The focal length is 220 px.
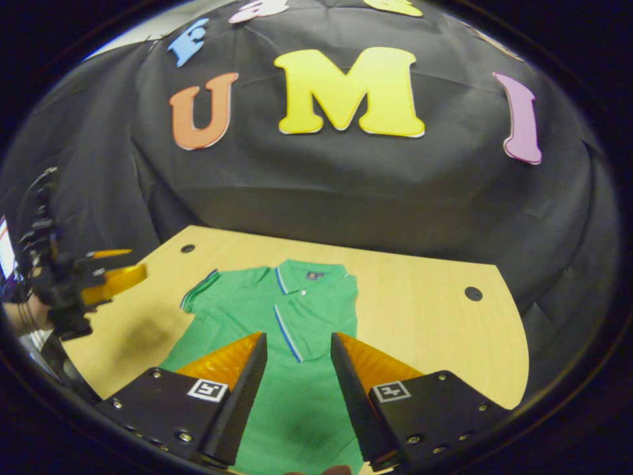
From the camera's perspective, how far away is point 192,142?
0.543m

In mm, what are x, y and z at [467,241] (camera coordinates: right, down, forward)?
(429, 10, 484)

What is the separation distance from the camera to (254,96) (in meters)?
0.435

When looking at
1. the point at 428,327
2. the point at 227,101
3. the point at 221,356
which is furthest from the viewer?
the point at 227,101

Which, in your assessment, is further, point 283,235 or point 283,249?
point 283,235

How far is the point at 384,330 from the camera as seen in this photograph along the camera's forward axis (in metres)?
0.349

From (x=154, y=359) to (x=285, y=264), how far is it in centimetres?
40.9

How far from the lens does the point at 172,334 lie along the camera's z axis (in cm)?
31.5

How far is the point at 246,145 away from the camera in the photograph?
1.705ft

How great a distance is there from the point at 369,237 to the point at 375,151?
265 millimetres

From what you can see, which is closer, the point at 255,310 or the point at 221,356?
the point at 221,356

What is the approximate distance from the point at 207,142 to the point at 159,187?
14.24 inches

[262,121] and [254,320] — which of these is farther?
[262,121]

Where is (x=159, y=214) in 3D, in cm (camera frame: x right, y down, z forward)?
(-71.4, -12.6, 76.5)

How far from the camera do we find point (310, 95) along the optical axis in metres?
0.402

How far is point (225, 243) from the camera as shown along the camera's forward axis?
63.4cm

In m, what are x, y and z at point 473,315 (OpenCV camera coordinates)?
(0.359, 0.191, 0.345)

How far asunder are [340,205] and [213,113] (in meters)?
0.504

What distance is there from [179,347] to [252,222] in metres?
0.482

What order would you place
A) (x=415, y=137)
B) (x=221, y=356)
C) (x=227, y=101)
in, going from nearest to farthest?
(x=221, y=356)
(x=415, y=137)
(x=227, y=101)

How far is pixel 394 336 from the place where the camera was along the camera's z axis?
0.334 m

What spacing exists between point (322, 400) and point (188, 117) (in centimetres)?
89.5

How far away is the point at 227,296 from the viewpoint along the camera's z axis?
431mm
